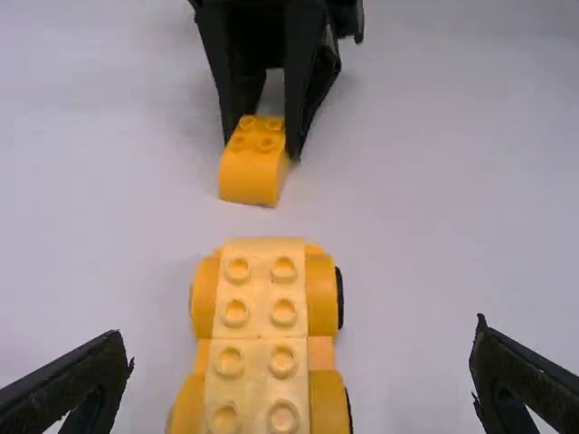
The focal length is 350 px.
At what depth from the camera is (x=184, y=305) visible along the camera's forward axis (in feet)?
0.54

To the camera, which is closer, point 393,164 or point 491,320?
point 491,320

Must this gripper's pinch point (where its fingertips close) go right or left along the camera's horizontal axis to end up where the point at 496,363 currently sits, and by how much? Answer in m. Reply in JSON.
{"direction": "right", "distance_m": 0.047}

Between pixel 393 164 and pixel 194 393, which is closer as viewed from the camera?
pixel 194 393

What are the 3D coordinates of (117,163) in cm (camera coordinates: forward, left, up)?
(21.9, 11.2, 3.6)

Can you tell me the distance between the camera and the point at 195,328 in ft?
0.43

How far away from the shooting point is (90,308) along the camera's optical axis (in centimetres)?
16.3

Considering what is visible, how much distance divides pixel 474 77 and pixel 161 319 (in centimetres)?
27.5

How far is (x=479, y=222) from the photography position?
0.19m

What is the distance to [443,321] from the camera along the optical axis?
0.16 metres

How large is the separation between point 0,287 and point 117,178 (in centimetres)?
8.0

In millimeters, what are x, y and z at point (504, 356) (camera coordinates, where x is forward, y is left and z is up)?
(79, -47, -31)

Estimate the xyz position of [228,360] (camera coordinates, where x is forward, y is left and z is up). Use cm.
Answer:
(11.2, 2.2, -4.5)

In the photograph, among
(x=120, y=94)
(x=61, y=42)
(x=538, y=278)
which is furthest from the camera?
(x=61, y=42)

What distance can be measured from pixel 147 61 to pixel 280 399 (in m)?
0.28

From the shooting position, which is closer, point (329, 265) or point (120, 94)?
point (329, 265)

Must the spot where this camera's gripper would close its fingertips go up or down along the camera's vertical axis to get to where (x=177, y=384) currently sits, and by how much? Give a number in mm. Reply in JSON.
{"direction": "down", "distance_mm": 33}

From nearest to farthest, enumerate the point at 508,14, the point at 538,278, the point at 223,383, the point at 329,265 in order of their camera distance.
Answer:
the point at 223,383 < the point at 329,265 < the point at 538,278 < the point at 508,14

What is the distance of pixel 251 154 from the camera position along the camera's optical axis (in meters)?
0.19

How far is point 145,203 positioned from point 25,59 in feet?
0.68

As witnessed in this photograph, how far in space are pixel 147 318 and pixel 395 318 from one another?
0.11m

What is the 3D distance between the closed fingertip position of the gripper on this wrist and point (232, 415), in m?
0.03

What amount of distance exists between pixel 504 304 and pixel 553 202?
0.08m

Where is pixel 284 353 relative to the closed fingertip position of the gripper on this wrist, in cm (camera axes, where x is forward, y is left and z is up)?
(1.9, 0.5, -0.8)

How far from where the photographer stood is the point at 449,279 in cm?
17.1

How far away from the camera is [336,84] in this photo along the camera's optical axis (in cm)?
26.5

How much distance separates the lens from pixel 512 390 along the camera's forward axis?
7.7cm
